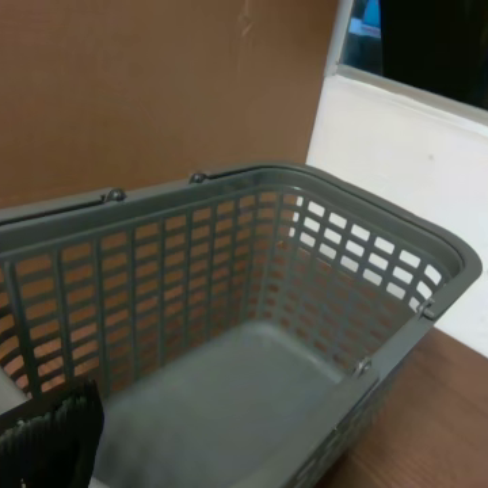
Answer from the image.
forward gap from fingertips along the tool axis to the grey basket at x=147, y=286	340 mm.
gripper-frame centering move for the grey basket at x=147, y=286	177 mm left and 180 mm down.
